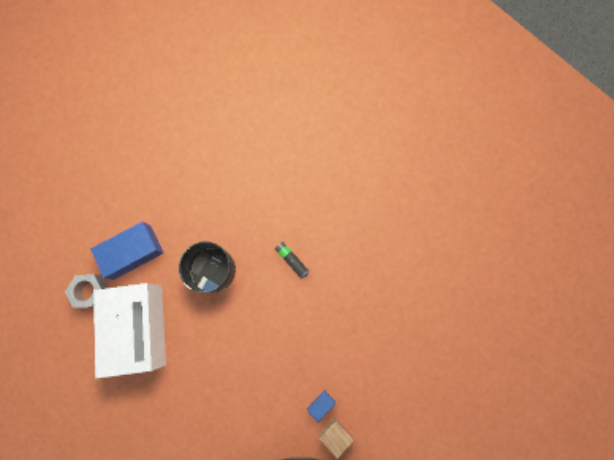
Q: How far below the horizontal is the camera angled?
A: 79 deg
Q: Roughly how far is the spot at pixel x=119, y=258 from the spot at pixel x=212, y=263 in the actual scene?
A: 10.9 cm
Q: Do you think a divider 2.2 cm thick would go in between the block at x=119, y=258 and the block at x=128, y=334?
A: no
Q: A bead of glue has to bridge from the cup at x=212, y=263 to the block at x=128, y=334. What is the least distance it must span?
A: 3.8 cm
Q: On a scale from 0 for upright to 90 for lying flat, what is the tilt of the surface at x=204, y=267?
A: 90 deg
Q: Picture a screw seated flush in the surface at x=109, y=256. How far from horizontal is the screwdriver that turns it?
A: 90 deg
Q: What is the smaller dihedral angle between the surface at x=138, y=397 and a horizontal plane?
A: 0 deg
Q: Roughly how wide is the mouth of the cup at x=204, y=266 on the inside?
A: 5.6 cm
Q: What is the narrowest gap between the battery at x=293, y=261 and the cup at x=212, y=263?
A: 5.3 cm
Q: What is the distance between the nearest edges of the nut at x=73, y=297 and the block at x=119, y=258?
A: 1.0 cm
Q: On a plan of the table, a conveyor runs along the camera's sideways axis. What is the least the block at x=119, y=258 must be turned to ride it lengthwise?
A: 29 deg
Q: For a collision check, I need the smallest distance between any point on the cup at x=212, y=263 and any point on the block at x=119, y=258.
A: 3.9 cm
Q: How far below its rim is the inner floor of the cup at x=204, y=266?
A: 4.3 cm
